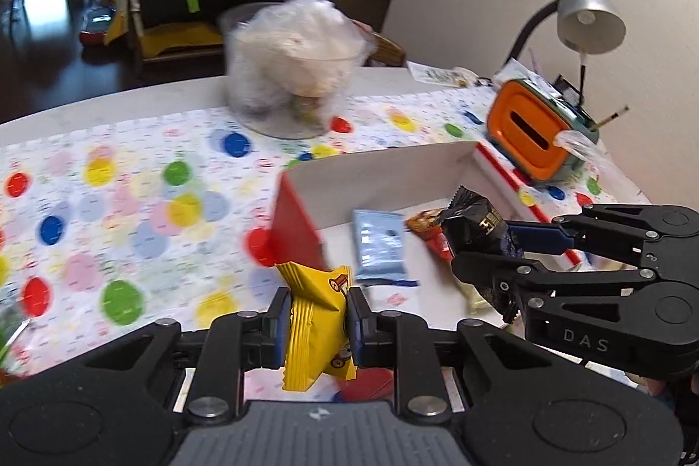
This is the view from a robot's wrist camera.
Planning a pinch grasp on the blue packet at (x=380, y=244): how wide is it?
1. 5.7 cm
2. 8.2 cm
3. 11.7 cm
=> 1
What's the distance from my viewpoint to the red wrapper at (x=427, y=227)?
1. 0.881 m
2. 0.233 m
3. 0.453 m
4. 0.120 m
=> 3
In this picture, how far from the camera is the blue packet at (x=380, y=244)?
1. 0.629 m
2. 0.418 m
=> 2
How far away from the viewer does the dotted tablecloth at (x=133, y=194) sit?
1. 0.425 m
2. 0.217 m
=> 1
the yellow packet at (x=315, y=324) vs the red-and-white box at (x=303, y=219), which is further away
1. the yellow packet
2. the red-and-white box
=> 2
